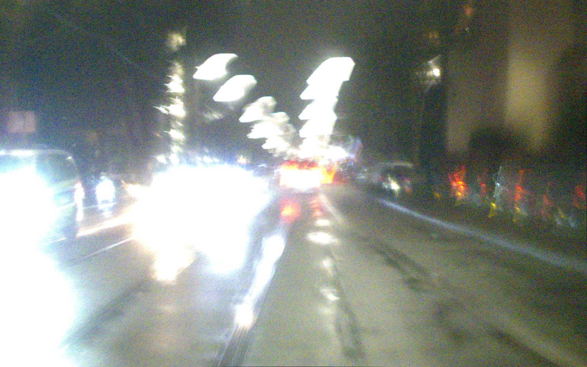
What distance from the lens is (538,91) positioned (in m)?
60.8

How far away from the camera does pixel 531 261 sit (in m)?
16.4

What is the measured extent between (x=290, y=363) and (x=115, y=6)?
45436 millimetres

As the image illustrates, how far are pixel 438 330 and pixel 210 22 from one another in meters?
52.1

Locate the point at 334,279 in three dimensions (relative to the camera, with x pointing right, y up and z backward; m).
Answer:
(0.55, -1.27, -13.37)

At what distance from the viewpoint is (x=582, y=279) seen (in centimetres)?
1387

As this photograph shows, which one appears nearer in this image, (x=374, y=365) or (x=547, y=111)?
(x=374, y=365)

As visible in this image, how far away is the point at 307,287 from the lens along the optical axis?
1253cm

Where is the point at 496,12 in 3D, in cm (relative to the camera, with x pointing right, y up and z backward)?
(1465, 1193, -7509)

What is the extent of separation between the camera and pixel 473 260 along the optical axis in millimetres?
16216

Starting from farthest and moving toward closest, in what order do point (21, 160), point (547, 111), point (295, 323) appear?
point (547, 111)
point (21, 160)
point (295, 323)

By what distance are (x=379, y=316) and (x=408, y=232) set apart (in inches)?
471

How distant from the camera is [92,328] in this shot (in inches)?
377

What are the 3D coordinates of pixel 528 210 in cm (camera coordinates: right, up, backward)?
(656, -85, -2897)

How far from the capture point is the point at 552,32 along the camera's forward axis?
60.5m

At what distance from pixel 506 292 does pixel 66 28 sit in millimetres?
23107

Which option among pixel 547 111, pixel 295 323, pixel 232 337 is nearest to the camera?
pixel 232 337

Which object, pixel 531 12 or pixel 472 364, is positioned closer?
pixel 472 364

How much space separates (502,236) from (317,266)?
6554mm

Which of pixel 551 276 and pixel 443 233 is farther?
pixel 443 233

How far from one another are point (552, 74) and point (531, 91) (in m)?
1.53

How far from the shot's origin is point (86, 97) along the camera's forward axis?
50.1 metres

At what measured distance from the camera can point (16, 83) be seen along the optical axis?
3312cm
